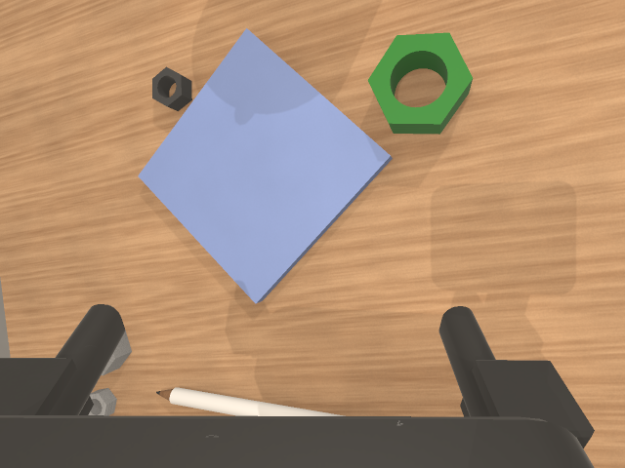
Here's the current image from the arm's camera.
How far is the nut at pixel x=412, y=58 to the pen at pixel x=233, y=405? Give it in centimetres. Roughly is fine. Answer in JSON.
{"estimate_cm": 20}

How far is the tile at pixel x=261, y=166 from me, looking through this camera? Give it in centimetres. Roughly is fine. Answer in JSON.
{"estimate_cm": 21}

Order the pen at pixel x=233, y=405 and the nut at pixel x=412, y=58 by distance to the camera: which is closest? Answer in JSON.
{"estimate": "nut"}

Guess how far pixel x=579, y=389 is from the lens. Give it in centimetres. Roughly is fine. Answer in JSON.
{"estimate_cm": 17}

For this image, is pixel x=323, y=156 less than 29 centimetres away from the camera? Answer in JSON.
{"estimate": true}

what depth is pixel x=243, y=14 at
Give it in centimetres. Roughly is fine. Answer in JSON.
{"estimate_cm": 22}

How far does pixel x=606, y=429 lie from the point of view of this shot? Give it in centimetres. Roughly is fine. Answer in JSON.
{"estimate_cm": 17}

